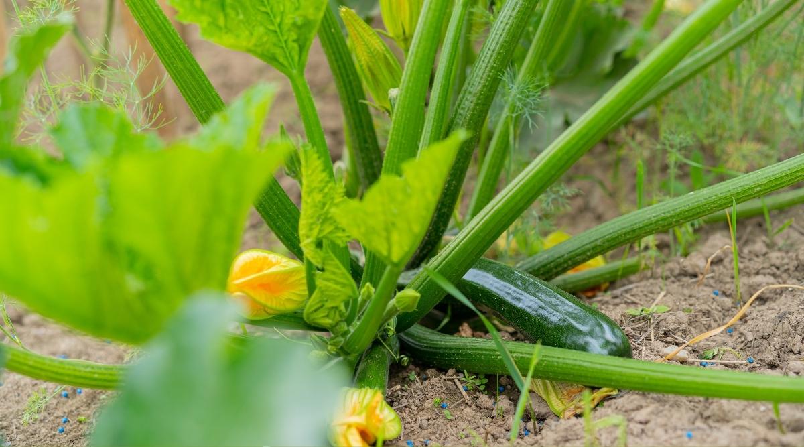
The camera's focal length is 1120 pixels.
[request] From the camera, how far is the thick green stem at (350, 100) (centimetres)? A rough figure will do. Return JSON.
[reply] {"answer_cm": 97}
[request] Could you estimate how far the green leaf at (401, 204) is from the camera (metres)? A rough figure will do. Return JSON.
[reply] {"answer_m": 0.65}
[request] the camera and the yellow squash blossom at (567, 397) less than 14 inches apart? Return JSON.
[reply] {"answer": false}
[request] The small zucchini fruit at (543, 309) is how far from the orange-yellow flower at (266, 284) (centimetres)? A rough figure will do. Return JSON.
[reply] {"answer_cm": 21}
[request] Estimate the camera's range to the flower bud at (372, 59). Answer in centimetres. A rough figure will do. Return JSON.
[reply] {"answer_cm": 90}
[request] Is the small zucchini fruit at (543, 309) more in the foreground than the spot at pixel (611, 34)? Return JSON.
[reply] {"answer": true}
